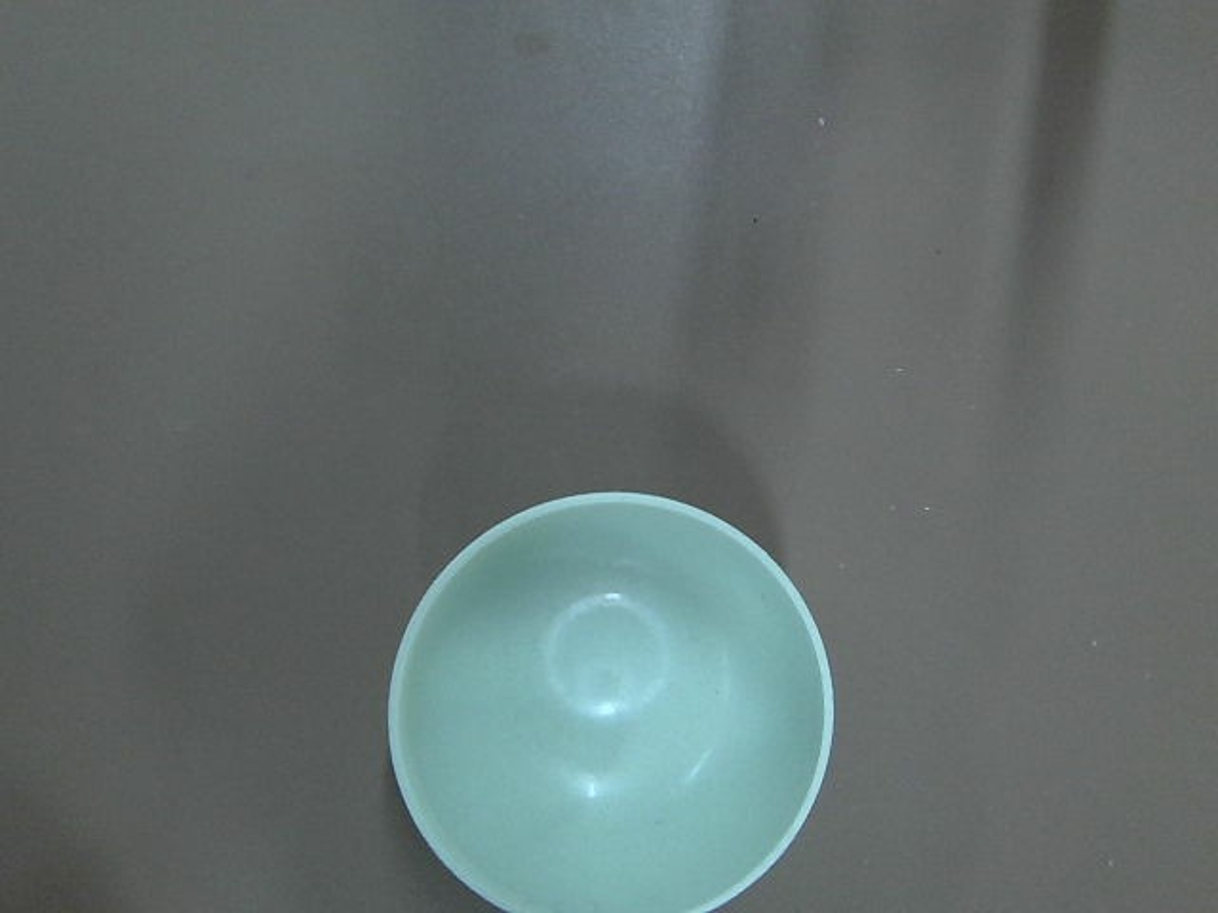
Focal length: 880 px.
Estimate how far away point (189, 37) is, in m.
0.314
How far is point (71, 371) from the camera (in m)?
0.313
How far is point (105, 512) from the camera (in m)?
0.314
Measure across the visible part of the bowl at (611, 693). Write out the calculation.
True span: about 13.5 cm
Edge pixels: (389, 702), (830, 702)
Apparent span = 830 - 389 = 441 px
